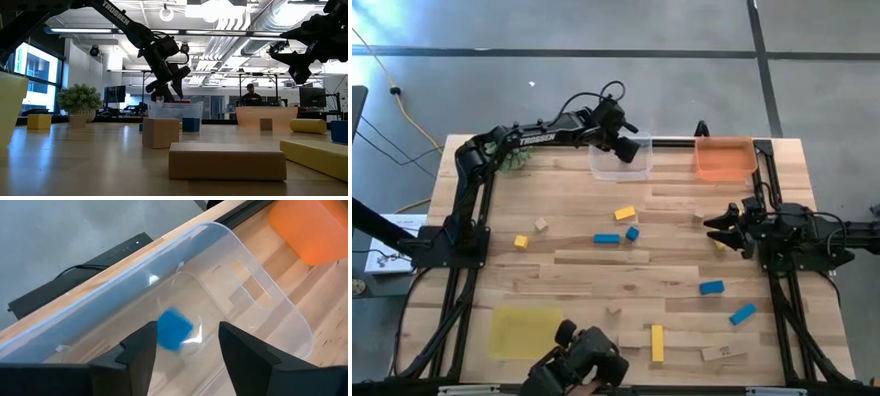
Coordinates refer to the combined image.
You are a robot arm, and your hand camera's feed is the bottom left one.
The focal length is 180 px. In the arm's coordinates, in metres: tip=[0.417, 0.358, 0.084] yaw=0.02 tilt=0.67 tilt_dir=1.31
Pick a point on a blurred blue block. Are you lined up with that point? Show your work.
Blurred blue block: at (174, 328)
Where the gripper would land if lowered vertically: (175, 337)
Offset right in the image ≈ -0.002 m
Offset up in the image ≈ 0.008 m
Image right, in the arm's axes = (cos(yaw), sin(yaw)) = (cos(0.02), sin(0.02)) = (1.000, 0.020)
Image up, in the arm's axes = (-sin(yaw), cos(yaw)) = (-0.020, 1.000)
Move = offset right · image right + offset up · image up = -0.002 · (1.000, 0.020) + 0.008 · (-0.020, 1.000) = (-0.002, 0.008) m
Goal = tip + move = (0.417, 0.358) + (-0.002, 0.008) = (0.415, 0.366) m
Distance to move = √((-0.002)² + 0.008²) = 0.008 m
Lined up (within 0.02 m)? 0.008 < 0.02, so yes
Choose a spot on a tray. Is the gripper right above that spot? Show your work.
Tray: at (255, 309)
Where the gripper would land if lowered vertically: (175, 337)
Offset right in the image ≈ 0.117 m
Offset up in the image ≈ 0.041 m
Image right, in the arm's axes = (cos(yaw), sin(yaw)) = (cos(0.02), sin(0.02)) = (1.000, 0.020)
Image up, in the arm's axes = (-sin(yaw), cos(yaw)) = (-0.020, 1.000)
Move = offset right · image right + offset up · image up = 0.117 · (1.000, 0.020) + 0.041 · (-0.020, 1.000) = (0.116, 0.043) m
Goal = tip + move = (0.417, 0.358) + (0.116, 0.043) = (0.533, 0.401) m
Distance to move = √(0.116² + 0.043²) = 0.124 m
Lined up (within 0.02 m)? 0.124 ≥ 0.02, so no
